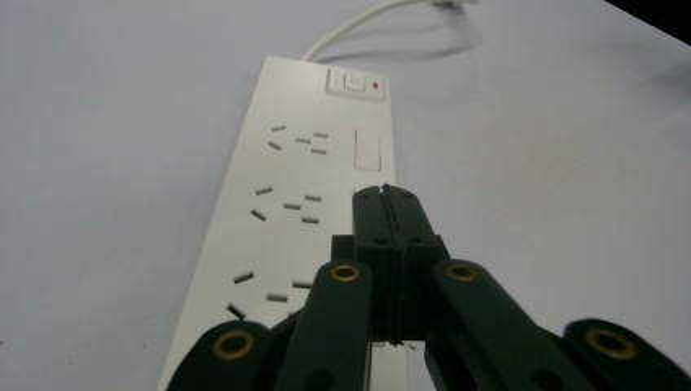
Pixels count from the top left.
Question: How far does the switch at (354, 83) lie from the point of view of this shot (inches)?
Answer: 9.1 inches.

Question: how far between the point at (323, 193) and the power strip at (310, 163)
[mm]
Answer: 20 millimetres.

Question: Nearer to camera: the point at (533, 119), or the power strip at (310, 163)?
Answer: The power strip at (310, 163).

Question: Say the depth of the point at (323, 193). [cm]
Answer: 17.5 centimetres.

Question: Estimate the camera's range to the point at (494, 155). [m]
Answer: 0.249 metres.

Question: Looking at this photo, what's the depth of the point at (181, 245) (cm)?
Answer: 17.1 centimetres.

